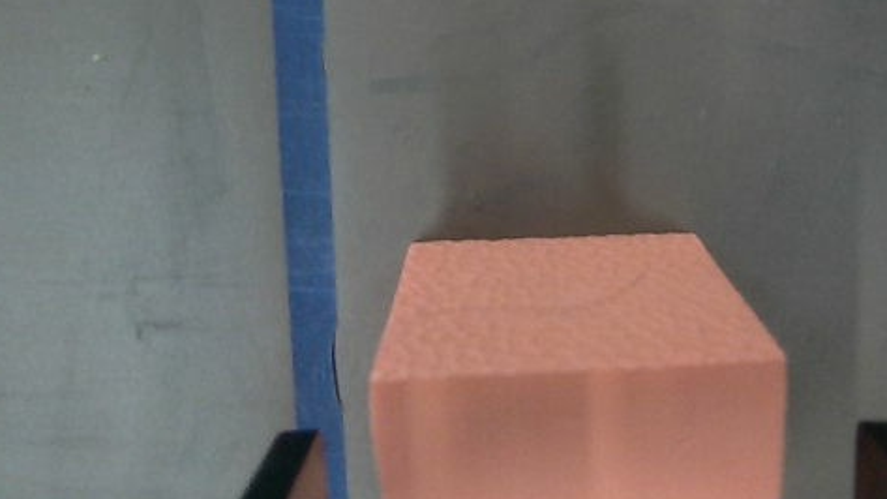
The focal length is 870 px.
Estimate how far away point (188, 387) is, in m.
0.185
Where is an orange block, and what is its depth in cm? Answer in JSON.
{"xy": [580, 393], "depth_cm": 12.4}
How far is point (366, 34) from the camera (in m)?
0.172
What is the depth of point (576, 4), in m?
0.171
